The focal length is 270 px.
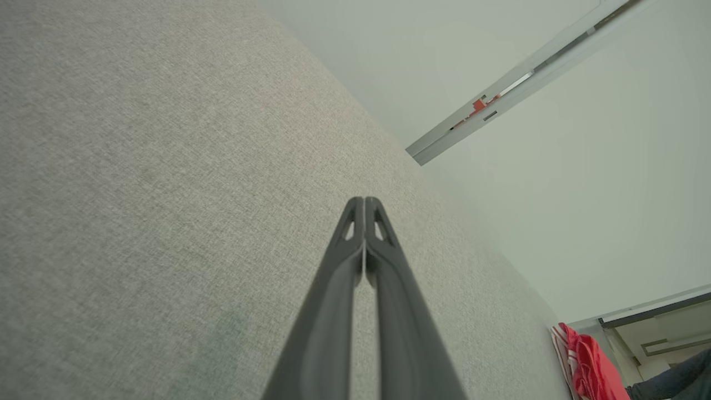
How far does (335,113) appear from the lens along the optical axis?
33.8cm

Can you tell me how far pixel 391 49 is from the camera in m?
0.65

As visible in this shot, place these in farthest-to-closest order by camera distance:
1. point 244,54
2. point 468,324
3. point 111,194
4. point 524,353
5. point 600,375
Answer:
point 600,375, point 524,353, point 468,324, point 244,54, point 111,194

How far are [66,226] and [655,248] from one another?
4.232 feet

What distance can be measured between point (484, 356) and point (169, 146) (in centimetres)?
35.5

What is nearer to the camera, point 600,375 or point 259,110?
point 259,110

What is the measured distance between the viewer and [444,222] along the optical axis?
392mm

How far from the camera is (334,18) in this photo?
635 millimetres

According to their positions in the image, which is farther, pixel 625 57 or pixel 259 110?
pixel 625 57

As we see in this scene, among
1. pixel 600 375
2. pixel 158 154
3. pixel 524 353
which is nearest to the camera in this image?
pixel 158 154

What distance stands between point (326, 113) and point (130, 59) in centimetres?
18.7

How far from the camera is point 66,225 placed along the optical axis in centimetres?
12.0

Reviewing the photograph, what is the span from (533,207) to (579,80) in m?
0.37

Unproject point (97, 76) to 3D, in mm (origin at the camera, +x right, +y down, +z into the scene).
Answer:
(-159, -71, 160)

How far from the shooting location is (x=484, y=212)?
85.6 cm

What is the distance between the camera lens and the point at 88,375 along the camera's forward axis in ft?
0.34

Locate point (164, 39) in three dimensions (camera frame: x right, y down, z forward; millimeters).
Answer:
(-152, -122, 211)

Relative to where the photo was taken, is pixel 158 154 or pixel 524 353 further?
pixel 524 353

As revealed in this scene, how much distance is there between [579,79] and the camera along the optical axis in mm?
603

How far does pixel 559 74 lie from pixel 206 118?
0.74 m

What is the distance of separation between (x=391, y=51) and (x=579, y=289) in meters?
1.06

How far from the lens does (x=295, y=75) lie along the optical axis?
317 mm

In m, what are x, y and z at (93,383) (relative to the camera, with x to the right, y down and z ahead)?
(-0.109, 0.080, 0.105)
